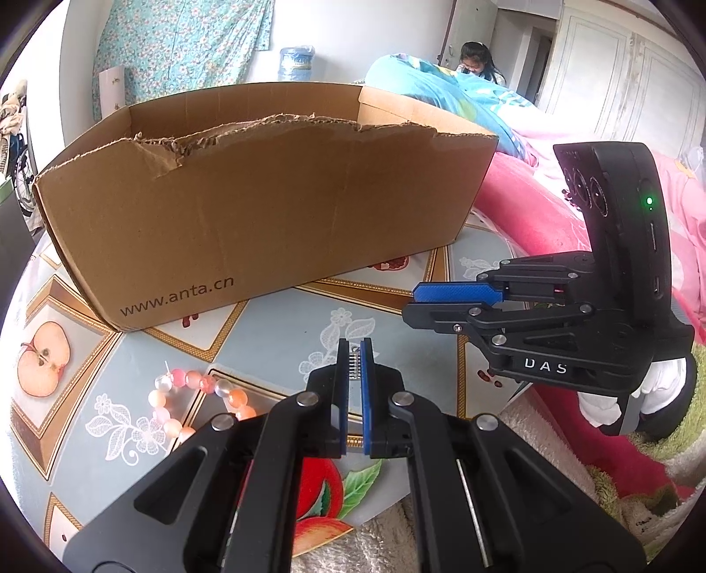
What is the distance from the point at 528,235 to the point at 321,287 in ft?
0.925

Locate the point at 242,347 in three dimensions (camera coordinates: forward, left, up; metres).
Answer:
(0.144, 0.065, -0.038)

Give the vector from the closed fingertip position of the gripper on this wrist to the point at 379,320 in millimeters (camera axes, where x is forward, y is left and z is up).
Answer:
(44, -16, 9)

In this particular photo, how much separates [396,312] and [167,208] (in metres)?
0.150

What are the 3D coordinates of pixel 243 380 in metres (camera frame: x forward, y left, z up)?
(0.130, 0.060, -0.053)

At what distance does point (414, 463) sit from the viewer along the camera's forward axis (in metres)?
0.056

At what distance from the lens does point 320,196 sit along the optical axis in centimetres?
13.9

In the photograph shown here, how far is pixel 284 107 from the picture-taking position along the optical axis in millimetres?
272

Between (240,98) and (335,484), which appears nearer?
(335,484)

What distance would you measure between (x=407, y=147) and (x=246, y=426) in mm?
155

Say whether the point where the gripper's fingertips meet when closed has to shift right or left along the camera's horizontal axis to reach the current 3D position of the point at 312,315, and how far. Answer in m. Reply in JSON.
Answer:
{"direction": "left", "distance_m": 0.027}

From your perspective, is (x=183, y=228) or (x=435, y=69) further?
(x=435, y=69)

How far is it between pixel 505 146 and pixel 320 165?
1.896 feet

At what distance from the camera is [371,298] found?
187 mm

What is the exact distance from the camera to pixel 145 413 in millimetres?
99

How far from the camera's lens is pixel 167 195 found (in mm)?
93

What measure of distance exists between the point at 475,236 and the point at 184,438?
29.9 centimetres

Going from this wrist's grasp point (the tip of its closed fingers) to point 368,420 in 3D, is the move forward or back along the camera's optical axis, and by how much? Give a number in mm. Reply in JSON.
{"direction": "back", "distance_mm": 57}

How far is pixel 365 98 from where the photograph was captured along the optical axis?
296 millimetres

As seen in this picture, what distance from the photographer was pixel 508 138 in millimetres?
483

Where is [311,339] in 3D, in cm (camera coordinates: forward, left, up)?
(15.7, 2.6, -3.5)

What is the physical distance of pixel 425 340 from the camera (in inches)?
6.63

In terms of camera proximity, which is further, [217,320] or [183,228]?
[217,320]

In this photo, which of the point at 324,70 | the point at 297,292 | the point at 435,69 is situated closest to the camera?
the point at 297,292

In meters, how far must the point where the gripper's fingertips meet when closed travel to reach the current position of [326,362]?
0.026

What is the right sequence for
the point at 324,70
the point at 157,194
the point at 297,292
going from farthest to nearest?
the point at 324,70 > the point at 297,292 > the point at 157,194

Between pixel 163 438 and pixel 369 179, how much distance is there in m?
0.182
